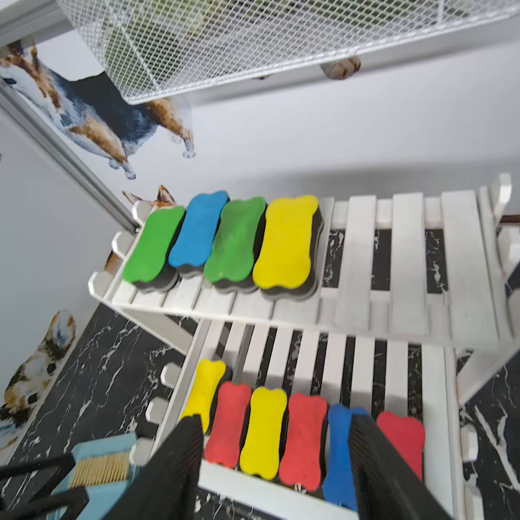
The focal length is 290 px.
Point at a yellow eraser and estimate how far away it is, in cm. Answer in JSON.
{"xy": [261, 450], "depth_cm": 26.8}
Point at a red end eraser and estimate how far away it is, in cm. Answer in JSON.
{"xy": [235, 394], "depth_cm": 30.3}
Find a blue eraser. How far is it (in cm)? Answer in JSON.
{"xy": [195, 242], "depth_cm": 22.3}
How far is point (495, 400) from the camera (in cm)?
35.6
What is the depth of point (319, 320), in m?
0.18
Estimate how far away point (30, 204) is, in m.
0.60
